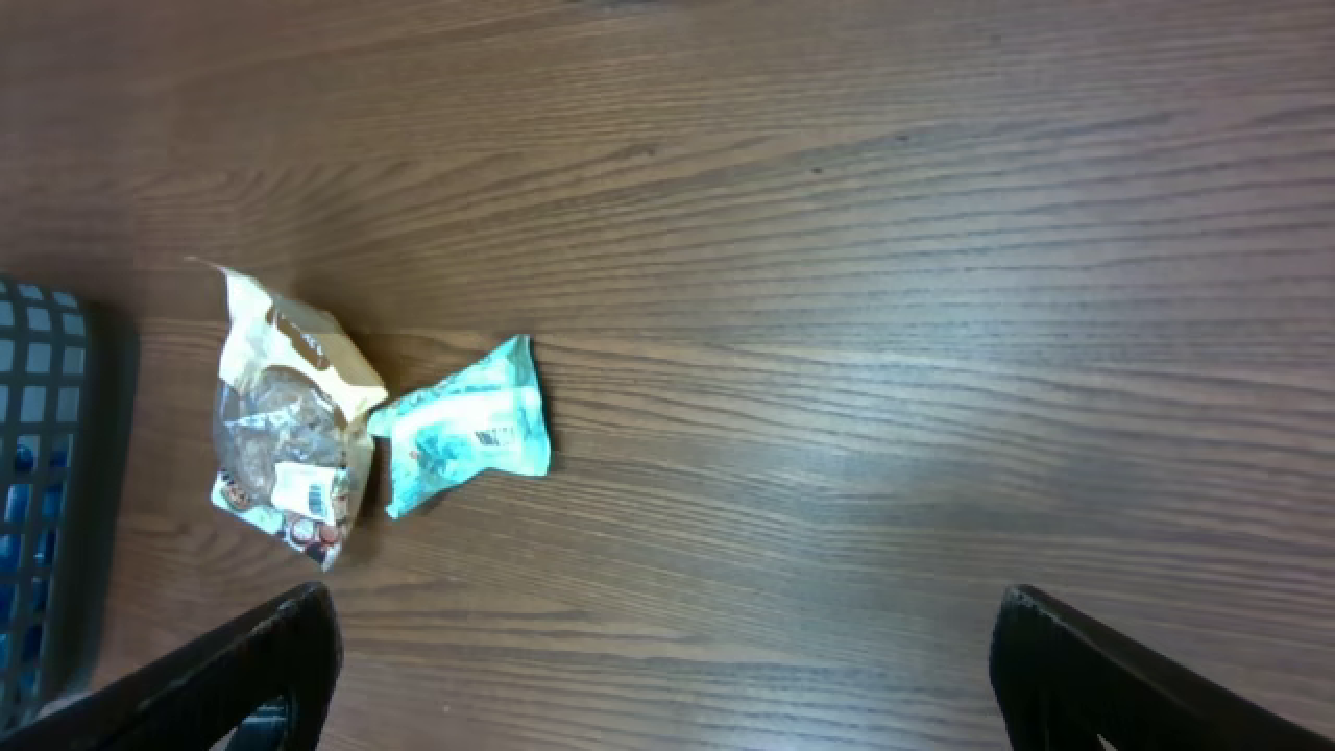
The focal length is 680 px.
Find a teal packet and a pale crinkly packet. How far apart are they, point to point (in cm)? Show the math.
Teal packet: pixel (466, 426), depth ≈ 40.0 cm
Pale crinkly packet: pixel (299, 382), depth ≈ 43.7 cm
Difference in the image plane ≈ 12.2 cm
Depth difference = 43.7 - 40.0 = 3.7 cm
Distance = √(difference in the image plane² + depth difference²) = √(12.2² + 3.7²) = 12.7 cm
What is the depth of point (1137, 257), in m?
0.31
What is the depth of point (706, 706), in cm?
37.6
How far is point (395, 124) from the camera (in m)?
0.48
